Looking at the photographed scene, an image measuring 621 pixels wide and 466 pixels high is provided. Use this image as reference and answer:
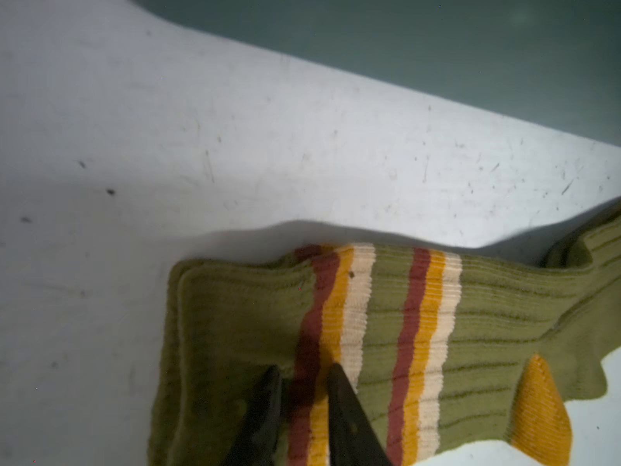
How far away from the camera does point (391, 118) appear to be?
95mm

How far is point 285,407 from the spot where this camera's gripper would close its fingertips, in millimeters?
10

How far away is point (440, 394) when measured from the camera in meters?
0.12

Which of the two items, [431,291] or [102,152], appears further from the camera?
[431,291]

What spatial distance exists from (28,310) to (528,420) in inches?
8.44

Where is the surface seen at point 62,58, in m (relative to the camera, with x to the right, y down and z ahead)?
(-0.062, -0.041, 0.062)

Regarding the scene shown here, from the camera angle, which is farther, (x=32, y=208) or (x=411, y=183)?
(x=411, y=183)

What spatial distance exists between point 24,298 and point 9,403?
0.092 ft

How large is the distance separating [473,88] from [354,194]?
0.07 m

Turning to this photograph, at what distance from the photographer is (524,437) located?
0.467ft

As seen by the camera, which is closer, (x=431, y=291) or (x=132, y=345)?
(x=132, y=345)

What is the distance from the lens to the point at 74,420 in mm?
75

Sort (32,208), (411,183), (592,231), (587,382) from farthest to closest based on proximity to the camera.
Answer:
(587,382) > (592,231) > (411,183) > (32,208)

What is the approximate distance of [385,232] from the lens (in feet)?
0.33

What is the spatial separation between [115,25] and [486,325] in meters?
0.17

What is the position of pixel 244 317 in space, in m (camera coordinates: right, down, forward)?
(-0.021, 0.025, 0.083)

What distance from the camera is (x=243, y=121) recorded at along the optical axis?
0.08 metres

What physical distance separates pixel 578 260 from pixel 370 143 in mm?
134

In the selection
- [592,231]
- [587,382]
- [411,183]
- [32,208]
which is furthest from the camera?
[587,382]

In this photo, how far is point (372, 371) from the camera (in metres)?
0.10

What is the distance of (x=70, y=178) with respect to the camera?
0.07 meters

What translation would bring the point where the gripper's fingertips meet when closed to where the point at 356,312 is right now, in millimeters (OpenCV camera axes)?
(21, -22, 1)

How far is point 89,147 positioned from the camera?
0.217 ft

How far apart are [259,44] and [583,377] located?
23.8 cm

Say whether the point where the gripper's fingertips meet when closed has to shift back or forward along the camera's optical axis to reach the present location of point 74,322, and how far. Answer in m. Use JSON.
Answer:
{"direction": "back", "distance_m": 0.024}

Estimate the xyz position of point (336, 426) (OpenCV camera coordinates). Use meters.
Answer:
(0.007, 0.050, 0.074)

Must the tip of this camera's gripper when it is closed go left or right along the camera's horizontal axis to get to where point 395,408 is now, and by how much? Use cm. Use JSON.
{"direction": "right", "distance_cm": 3.9}
